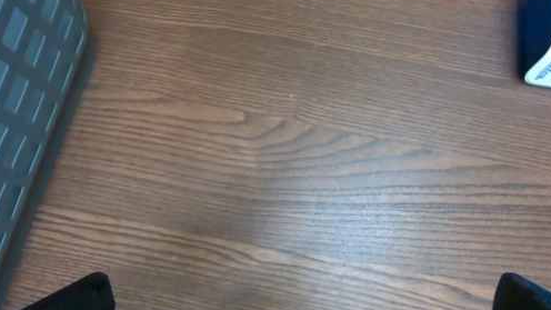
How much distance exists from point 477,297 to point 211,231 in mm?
250

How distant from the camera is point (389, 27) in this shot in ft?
1.262

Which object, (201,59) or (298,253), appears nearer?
(298,253)

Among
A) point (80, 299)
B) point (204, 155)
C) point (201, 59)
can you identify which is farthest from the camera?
point (201, 59)

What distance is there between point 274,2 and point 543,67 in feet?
0.916

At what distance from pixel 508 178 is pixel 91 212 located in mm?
399

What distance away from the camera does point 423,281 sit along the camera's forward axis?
31.8cm

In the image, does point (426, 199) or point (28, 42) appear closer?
point (28, 42)

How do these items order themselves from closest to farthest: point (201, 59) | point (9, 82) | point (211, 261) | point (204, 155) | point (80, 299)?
point (80, 299)
point (9, 82)
point (211, 261)
point (204, 155)
point (201, 59)

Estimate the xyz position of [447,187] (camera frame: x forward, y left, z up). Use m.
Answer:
(0.340, -0.167, -0.031)

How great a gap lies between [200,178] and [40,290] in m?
0.165

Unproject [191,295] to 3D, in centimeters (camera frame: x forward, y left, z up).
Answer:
(31.7, 7.3, -12.3)

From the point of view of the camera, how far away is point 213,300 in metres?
0.315

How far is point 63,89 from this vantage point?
12.40 inches

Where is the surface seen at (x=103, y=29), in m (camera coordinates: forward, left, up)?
(0.384, 0.175, 0.129)

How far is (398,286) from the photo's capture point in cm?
31.7

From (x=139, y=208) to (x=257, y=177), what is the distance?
0.364 feet

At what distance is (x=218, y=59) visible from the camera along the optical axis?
14.74 inches

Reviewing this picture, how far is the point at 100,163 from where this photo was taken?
13.66 inches

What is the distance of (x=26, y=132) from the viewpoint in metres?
0.278

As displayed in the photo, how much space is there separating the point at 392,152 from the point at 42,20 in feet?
1.010

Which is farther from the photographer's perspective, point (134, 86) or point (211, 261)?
point (134, 86)

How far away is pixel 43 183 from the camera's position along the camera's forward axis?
1.110ft
